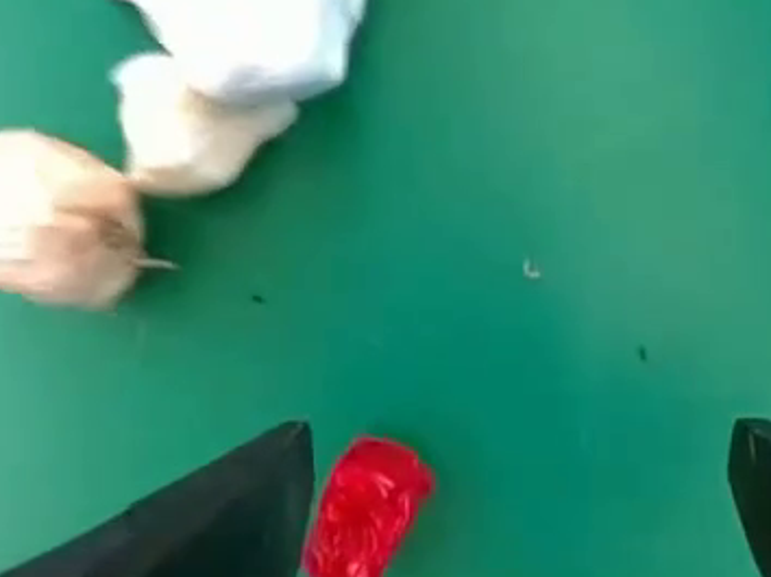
Should you shift left or right to be lined up with the pale garlic bulb at pixel (40, 221)? Reply in plain English.

Easy: left.

My fingers vs the small red pepper: how far apart, left to right in m? Reply in plain English.

That's 0.03m left.

Question for the scene: gripper goes 0.023m ahead in its facing direction — is the small red pepper still beyond it? Answer yes or no.

Yes

Does the hand have to go higher or lower in its camera image to point at the small red pepper? Reply in plain English.

Go down to aim at the small red pepper.

How far forward until the jaws are level with the pale garlic bulb at pixel (40, 221) in m? Reply in plain English.

The pale garlic bulb at pixel (40, 221) is 0.06m ahead.

